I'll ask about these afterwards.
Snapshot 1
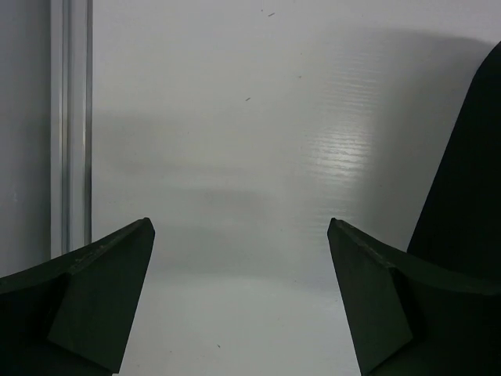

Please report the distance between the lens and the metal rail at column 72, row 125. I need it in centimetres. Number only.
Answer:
23.7
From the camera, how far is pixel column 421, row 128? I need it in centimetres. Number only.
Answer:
23.2
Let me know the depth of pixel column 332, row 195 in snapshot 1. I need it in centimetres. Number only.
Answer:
23.8
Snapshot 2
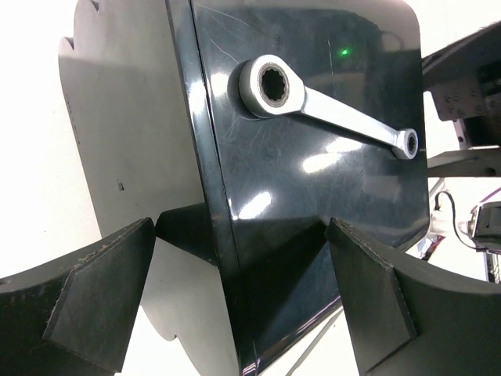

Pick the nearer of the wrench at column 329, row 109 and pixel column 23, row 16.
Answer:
wrench at column 329, row 109
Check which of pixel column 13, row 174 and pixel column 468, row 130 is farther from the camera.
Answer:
pixel column 468, row 130
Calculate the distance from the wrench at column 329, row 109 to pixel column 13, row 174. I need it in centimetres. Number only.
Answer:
21.4
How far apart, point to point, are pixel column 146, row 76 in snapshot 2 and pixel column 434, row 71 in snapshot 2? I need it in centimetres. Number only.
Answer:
21.2
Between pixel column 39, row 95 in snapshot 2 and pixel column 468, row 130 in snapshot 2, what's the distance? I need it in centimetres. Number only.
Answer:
33.9
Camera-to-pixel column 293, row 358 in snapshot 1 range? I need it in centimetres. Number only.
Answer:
25.2
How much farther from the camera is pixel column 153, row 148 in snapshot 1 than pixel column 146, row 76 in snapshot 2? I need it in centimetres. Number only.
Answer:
12.1
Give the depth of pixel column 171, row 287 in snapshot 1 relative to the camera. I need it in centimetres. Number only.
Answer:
24.9
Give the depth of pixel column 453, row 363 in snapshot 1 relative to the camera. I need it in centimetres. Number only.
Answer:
6.5
